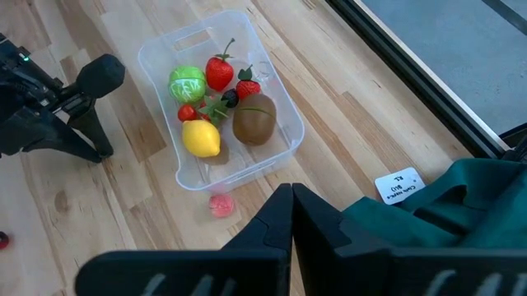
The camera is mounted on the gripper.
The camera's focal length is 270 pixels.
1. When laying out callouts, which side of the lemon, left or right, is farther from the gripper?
left
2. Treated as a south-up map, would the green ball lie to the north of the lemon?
no
